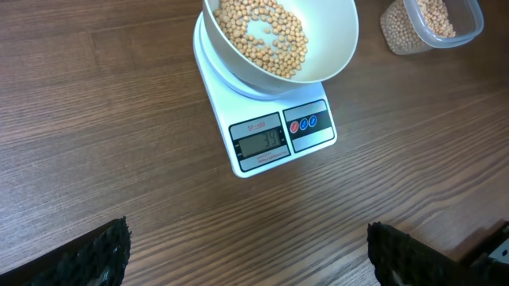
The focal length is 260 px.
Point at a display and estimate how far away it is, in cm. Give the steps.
Pixel: (262, 141)
Opposite edges: (240, 149), (278, 136)
Apparent size = sqrt((278 - 240)^2 + (149 - 136)^2) = 40 px
Physical size: about 4.9 cm
Distance from the camera = focal length * physical size / apparent size = 260 * 4.9 / 40 = 31.9 cm
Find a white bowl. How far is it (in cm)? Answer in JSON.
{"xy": [328, 16], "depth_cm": 30.2}
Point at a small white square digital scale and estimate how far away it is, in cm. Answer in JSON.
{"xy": [276, 129], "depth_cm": 30.9}
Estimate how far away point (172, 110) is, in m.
0.290
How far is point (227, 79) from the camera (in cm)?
27.3
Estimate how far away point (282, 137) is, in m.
0.312
